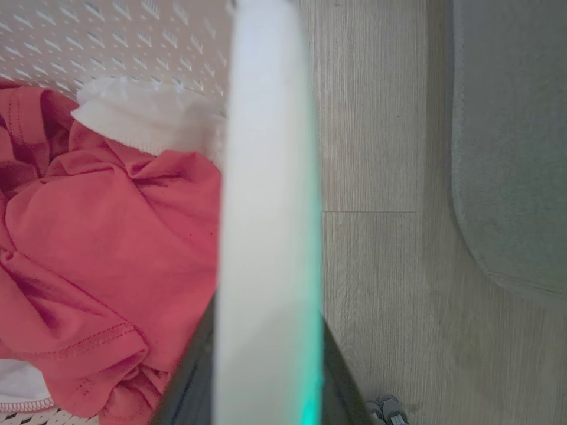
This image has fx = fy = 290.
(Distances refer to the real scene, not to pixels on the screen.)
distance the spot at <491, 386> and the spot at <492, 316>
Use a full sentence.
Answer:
From the spot at <491, 386> to the spot at <492, 316> it is 0.093 m.
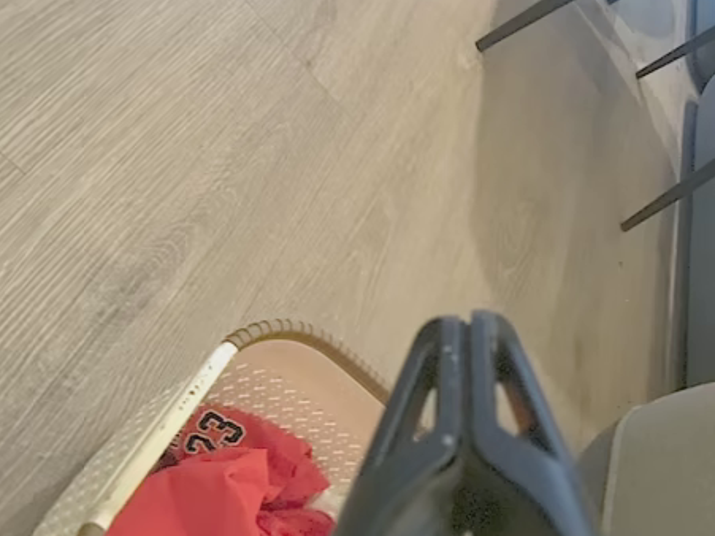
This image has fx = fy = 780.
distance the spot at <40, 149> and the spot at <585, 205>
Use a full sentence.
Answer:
From the spot at <40, 149> to the spot at <585, 205> it is 0.790 m.
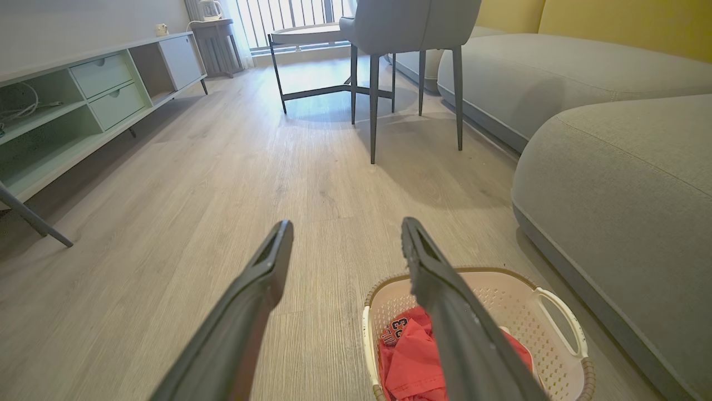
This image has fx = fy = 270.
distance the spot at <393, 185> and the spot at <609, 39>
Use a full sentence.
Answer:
From the spot at <393, 185> to the spot at <609, 39> it is 1.321 m.
